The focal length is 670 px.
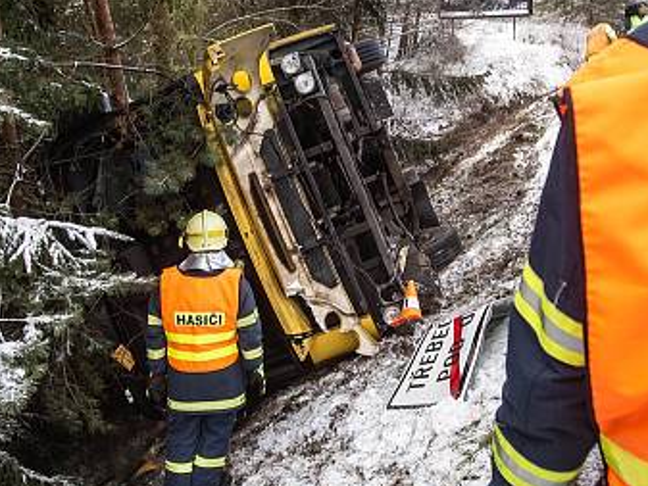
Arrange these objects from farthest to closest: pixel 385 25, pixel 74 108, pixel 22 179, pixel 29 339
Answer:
1. pixel 385 25
2. pixel 22 179
3. pixel 74 108
4. pixel 29 339

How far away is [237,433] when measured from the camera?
6.40 metres

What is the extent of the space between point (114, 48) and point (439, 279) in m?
4.17

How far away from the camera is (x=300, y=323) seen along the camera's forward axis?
6.37m

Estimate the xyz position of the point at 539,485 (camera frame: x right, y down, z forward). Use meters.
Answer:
(0.45, 0.50, 1.38)

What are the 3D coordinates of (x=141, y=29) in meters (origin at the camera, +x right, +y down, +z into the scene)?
(-2.21, -2.72, 8.70)

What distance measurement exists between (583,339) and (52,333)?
3713 millimetres

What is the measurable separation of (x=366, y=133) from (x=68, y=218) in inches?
105

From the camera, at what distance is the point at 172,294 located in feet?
17.1

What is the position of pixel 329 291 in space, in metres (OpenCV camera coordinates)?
(0.11, 0.41, 6.31)

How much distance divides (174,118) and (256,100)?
2.94ft

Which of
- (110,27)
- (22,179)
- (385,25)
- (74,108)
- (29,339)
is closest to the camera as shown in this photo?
(29,339)

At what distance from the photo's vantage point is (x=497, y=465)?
1.45m

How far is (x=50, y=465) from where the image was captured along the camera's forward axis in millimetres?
6209

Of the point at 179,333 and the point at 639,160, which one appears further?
the point at 179,333

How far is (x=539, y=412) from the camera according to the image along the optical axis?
128 cm

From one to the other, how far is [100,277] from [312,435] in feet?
7.25

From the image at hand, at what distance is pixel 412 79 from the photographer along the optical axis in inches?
551

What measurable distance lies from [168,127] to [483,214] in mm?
5060

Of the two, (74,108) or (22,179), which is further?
(22,179)

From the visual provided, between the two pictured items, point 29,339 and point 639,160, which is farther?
point 29,339

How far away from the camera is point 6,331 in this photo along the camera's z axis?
14.2ft

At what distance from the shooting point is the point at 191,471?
5.47 metres
